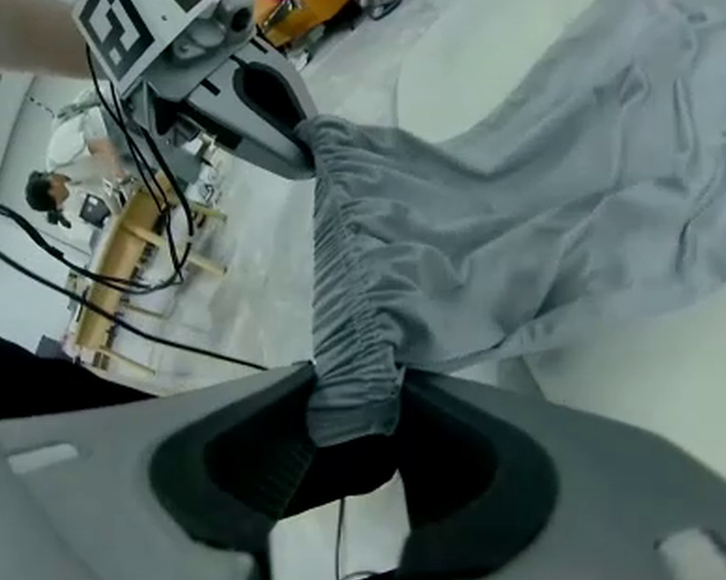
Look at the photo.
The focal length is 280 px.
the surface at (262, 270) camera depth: 87.9 cm
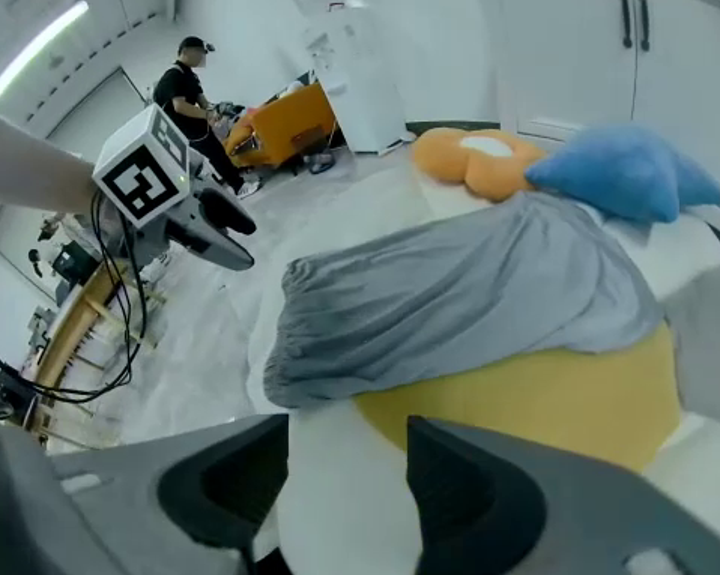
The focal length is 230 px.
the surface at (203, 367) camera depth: 65.4 cm
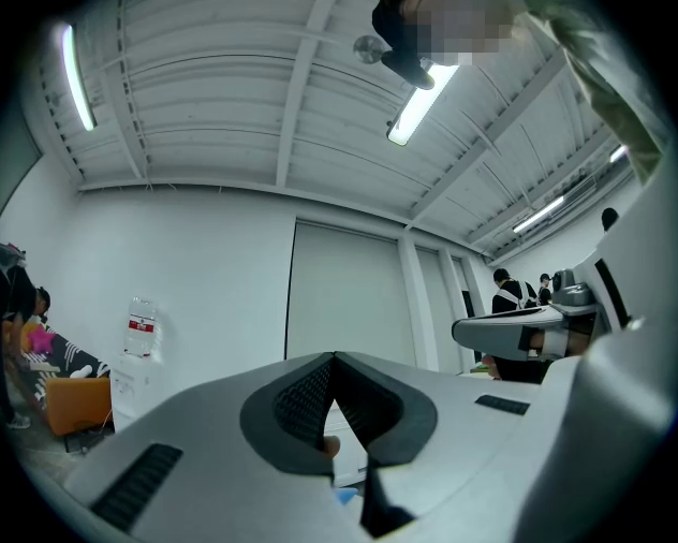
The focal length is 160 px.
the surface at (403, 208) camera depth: 233.1 cm
